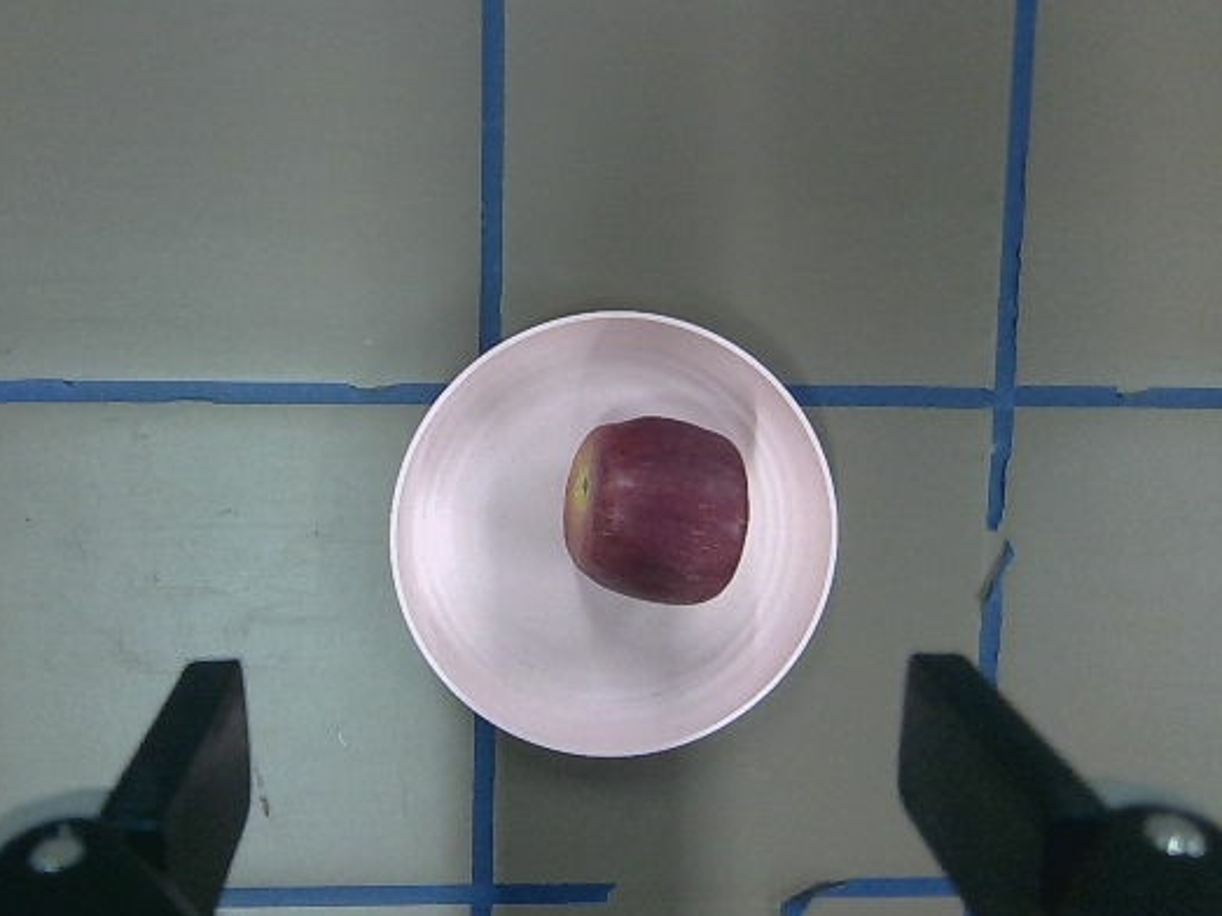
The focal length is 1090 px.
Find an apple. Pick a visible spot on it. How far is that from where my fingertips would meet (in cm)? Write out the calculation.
Where the fingertips would meet: pixel (572, 686), depth ~ 15.9 cm
Apple: pixel (657, 484), depth ~ 42.1 cm
Ahead = object depth - fingertip depth = 42.1 - 15.9 = 26.2 cm
Right of the fingertips ~ 5.2 cm
Down from the fingertips ~ -1.4 cm
Straight-line distance = sqrt(ahead**2 + right**2 + down**2) = sqrt(26.2**2 + 5.2**2 + (-1.4)**2) = 26.7 cm
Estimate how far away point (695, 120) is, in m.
0.490
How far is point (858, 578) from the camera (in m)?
0.513
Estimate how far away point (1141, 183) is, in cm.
50.1
